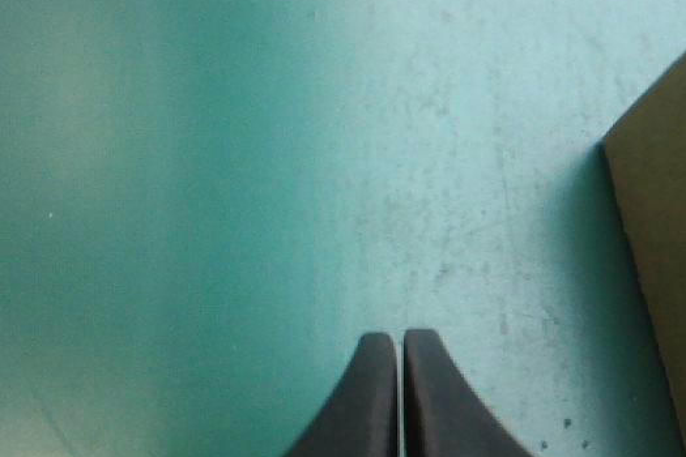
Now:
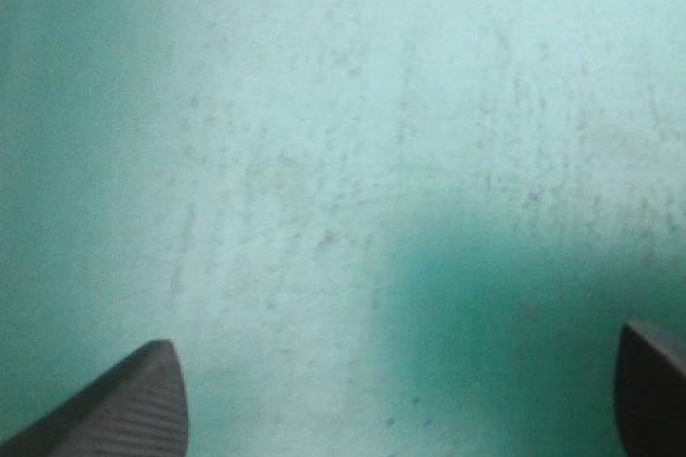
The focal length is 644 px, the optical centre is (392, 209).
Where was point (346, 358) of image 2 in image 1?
[482, 388]
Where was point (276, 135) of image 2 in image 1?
[377, 184]
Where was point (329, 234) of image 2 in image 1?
[445, 267]
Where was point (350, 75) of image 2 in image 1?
[439, 113]
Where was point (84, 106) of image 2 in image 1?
[210, 194]
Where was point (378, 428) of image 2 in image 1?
hidden
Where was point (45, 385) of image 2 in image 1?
[208, 441]
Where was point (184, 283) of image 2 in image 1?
[314, 334]
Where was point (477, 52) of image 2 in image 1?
[568, 61]
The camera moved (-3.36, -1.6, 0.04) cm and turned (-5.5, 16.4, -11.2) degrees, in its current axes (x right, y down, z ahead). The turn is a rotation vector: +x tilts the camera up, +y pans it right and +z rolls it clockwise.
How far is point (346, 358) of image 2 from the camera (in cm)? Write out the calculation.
Same point in image 1: (482, 388)
Lens distortion: small
Corrected for the turn = (482, 388) rotated by (5.5, -16.4, 11.2) degrees = (267, 320)
Disparity in x = 267 - 346 = -79 px
Pixels from centre = 267 - 392 = -125 px
Depth = (focal length · move right - pixels from centre · move ahead) / disparity = (644 · (-3.36) - (-125) · 0.04) / (-79) = (-2163.84 - (-5)) / (-79) = -2158.84 / (-79) = 27.3 cm
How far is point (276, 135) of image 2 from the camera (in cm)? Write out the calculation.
Same point in image 1: (377, 184)
Lens distortion: small
Corrected for the turn = (377, 184) rotated by (5.5, -16.4, 11.2) degrees = (198, 98)
Disparity in x = 198 - 276 = -78 px
Pixels from centre = 198 - 392 = -194 px
Depth = (focal length · move right - pixels from centre · move ahead) / disparity = (644 · (-3.36) - (-194) · 0.04) / (-78) = (-2163.84 - (-7.76)) / (-78) = -2156.08 / (-78) = 27.6 cm
